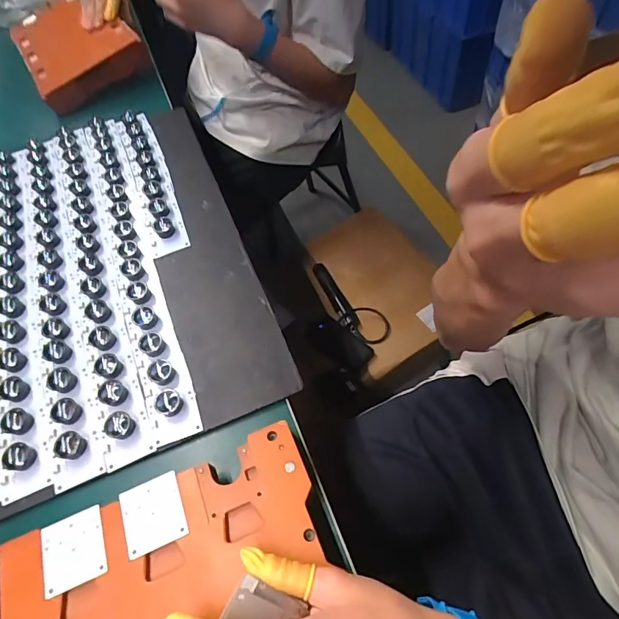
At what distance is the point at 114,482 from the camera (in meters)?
0.361

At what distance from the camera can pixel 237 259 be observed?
0.470 metres

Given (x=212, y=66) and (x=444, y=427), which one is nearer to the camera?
(x=444, y=427)

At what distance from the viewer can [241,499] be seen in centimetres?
31.8

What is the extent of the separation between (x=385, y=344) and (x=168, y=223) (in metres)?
0.635

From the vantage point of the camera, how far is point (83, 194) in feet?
1.744

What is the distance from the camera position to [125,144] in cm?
57.2

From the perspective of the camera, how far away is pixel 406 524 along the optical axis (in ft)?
1.536

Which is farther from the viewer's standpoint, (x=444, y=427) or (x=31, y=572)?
(x=444, y=427)

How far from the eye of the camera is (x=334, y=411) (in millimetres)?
841

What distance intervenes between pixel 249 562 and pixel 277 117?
78.5 centimetres

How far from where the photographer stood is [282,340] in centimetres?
41.5

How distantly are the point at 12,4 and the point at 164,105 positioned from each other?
1.312 ft

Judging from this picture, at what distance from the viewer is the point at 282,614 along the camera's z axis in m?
0.258

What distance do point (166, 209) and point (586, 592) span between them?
0.610m

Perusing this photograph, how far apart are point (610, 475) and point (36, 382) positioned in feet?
1.833

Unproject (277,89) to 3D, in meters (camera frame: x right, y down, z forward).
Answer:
(-0.058, -0.403, 0.774)

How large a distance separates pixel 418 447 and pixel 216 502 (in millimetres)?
238

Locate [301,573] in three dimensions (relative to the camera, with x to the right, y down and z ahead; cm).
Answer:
(-0.5, 16.6, 26.7)

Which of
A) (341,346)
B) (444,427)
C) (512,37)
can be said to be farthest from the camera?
(512,37)

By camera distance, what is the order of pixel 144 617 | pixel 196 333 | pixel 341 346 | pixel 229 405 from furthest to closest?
pixel 341 346 > pixel 196 333 > pixel 229 405 > pixel 144 617

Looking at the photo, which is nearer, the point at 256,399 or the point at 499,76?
the point at 256,399

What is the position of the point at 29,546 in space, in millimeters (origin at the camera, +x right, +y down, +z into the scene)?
(-205, 174, 310)
